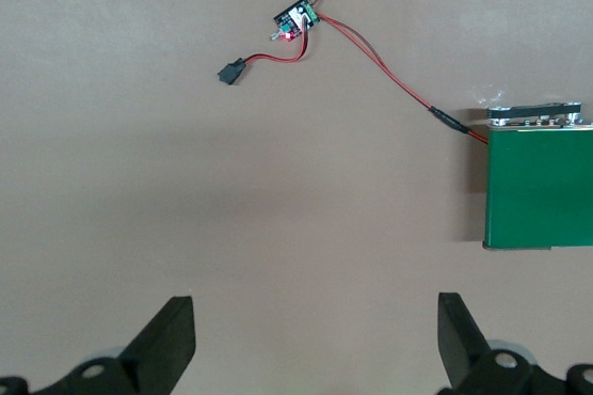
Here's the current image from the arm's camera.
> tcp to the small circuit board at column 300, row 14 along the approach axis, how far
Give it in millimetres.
~372 mm
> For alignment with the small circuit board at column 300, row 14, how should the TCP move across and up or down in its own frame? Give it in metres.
0.05 m to the left and 0.20 m up
